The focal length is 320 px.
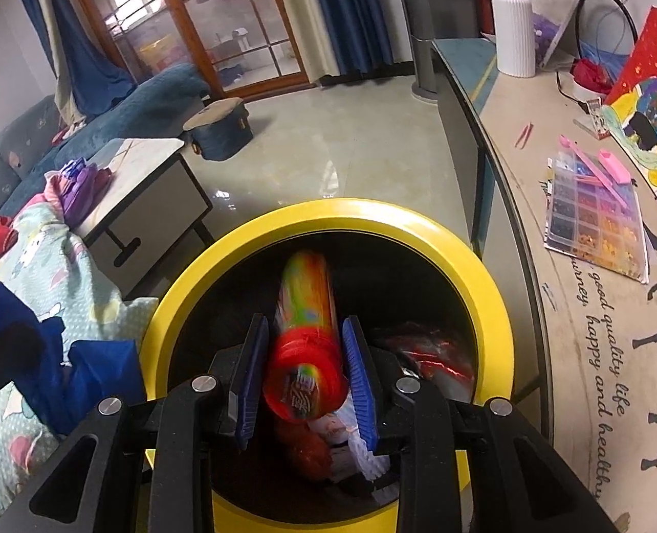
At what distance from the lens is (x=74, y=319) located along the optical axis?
0.194m

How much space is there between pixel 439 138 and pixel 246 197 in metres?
0.839

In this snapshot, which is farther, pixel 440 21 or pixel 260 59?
pixel 260 59

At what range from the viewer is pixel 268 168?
132.3 cm

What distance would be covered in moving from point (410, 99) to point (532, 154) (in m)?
1.287

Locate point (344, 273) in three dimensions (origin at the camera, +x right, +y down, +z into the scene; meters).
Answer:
(0.015, 0.006, 0.296)

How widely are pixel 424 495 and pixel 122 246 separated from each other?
2.934 ft

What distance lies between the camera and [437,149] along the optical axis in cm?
113.0

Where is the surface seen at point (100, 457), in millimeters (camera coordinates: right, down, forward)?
(-46, 42, 44)

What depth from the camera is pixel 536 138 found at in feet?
1.254

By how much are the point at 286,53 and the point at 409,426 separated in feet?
7.690

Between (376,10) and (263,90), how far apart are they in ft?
3.421

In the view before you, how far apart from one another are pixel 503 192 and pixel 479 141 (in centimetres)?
14.3

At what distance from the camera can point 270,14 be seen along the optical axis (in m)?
1.583

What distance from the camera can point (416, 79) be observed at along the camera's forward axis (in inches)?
56.00

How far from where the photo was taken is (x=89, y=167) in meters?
0.647

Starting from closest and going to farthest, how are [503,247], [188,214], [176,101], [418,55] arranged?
[503,247] < [188,214] < [418,55] < [176,101]

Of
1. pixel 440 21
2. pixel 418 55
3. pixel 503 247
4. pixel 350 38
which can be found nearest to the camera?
pixel 503 247

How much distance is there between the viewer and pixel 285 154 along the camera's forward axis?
1.369 metres

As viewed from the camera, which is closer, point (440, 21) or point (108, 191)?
point (108, 191)

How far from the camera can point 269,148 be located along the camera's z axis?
56.65 inches

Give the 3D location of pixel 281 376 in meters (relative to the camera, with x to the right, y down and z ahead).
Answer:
(-0.015, 0.036, 0.098)
